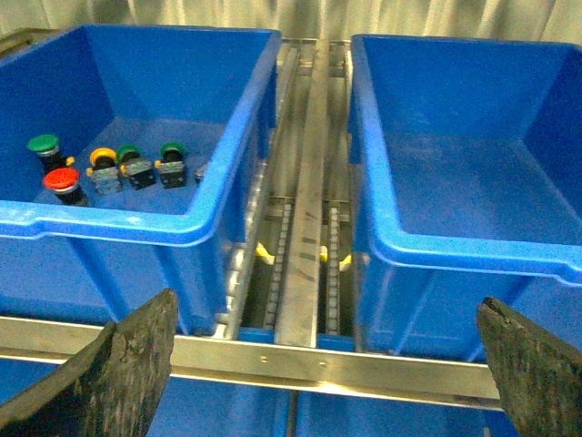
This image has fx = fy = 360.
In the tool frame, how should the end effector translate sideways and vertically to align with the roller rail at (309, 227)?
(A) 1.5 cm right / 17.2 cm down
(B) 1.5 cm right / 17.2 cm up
(A) 1.5 cm right / 17.2 cm down
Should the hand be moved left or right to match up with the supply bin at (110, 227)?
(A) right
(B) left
(B) left
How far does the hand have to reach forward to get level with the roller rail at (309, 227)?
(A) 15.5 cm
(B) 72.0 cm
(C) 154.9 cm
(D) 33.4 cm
(D) 33.4 cm
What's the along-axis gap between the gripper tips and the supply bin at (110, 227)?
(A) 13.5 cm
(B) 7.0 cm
(A) 13.5 cm
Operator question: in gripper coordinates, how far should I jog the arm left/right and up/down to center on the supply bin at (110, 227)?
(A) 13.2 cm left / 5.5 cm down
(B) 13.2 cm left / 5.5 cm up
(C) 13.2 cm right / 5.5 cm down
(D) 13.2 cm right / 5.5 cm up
(A) 13.2 cm left / 5.5 cm down
